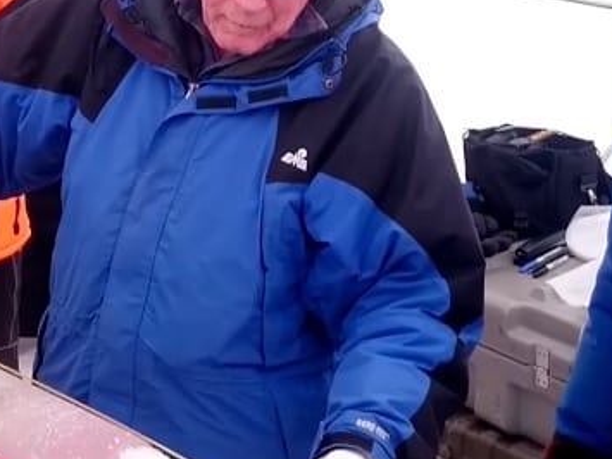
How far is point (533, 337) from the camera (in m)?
2.37
